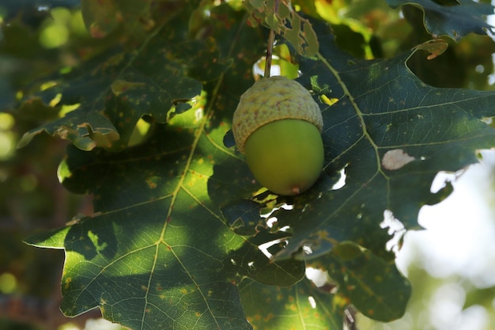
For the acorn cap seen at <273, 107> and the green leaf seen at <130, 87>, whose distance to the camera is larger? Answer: Farther: the green leaf
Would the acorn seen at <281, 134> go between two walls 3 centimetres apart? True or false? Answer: True.
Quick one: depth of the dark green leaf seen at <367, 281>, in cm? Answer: Its depth is about 22.2 centimetres.
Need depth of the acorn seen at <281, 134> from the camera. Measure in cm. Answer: That's 19.4 centimetres.
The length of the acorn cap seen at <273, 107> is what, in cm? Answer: Looks like 1.7 centimetres.
